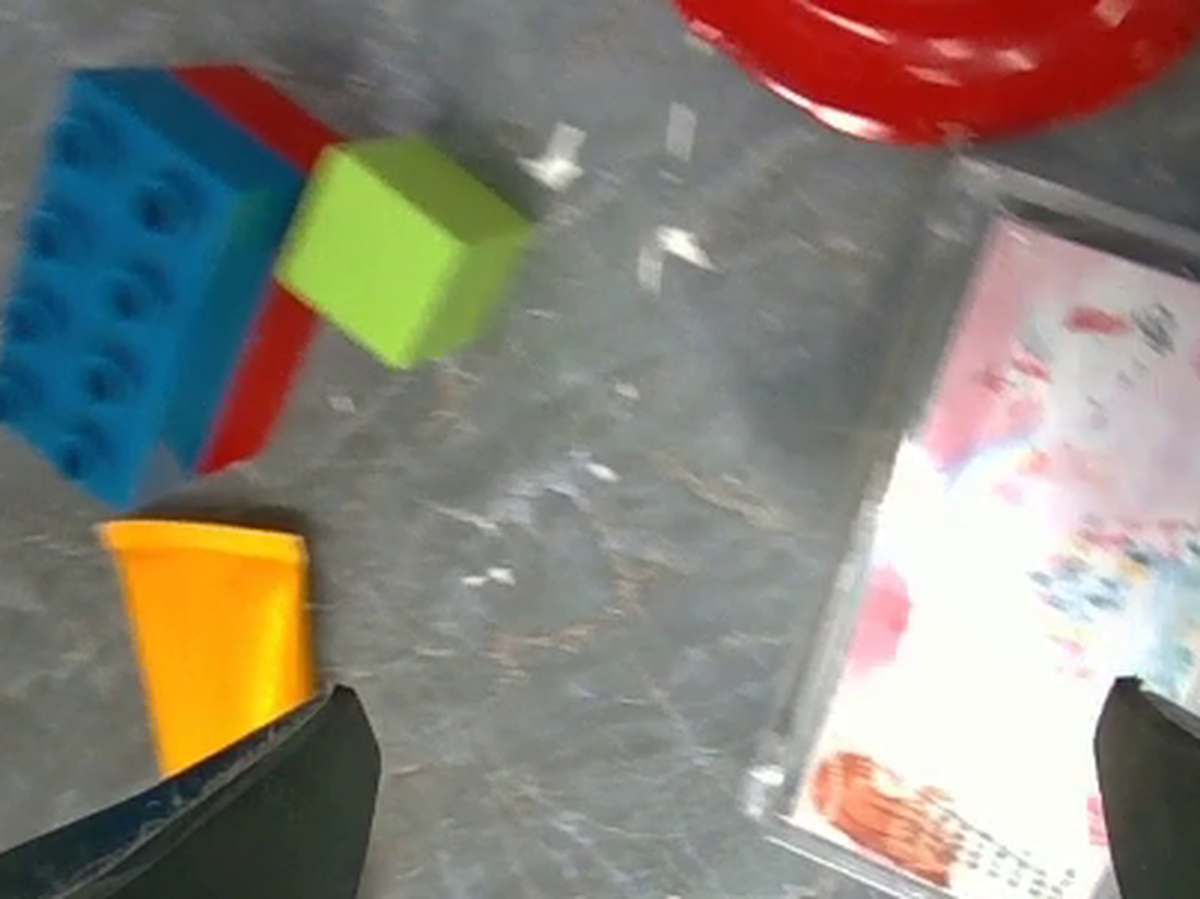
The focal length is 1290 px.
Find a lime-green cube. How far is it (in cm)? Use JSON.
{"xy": [406, 242], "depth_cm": 19.3}
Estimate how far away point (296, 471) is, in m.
0.248
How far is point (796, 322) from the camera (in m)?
0.203
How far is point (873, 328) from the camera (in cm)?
19.9
